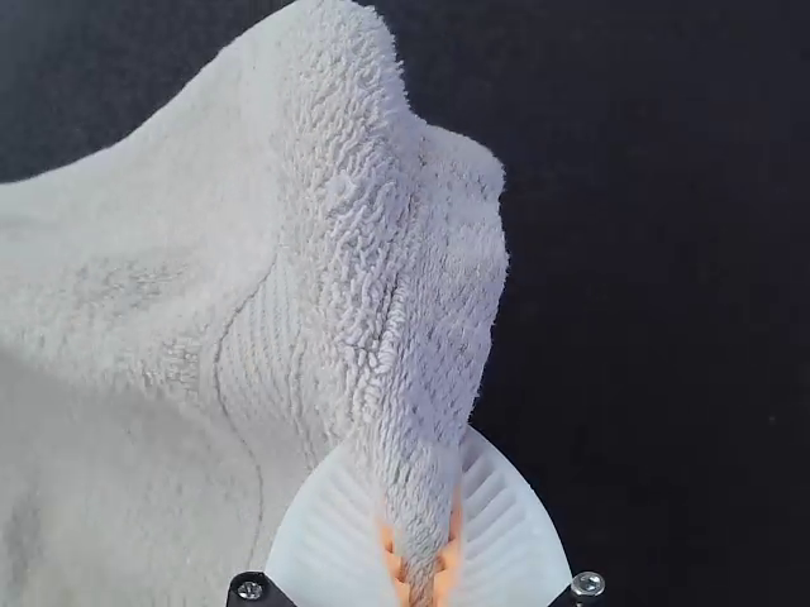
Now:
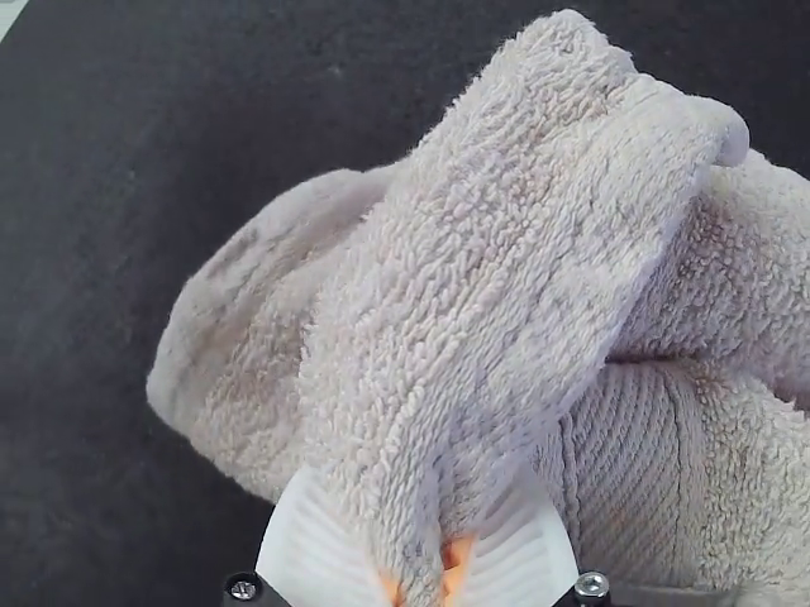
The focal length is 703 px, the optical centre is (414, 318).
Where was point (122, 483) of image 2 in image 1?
out of view
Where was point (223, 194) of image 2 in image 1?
out of view
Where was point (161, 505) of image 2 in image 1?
out of view
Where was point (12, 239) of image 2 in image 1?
out of view
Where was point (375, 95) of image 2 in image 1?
out of view
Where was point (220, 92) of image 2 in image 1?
out of view
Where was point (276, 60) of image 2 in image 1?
out of view
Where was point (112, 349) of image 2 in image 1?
out of view
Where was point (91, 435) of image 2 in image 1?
out of view
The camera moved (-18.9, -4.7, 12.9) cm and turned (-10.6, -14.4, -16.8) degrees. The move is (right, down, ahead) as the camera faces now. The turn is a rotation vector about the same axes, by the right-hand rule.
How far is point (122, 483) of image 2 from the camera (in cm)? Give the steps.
Match in image 1: out of view, so can't triangulate
Estimated depth ≈ 23.2 cm
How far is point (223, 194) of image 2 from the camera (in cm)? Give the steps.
Match in image 1: out of view, so can't triangulate
Estimated depth ≈ 24.8 cm
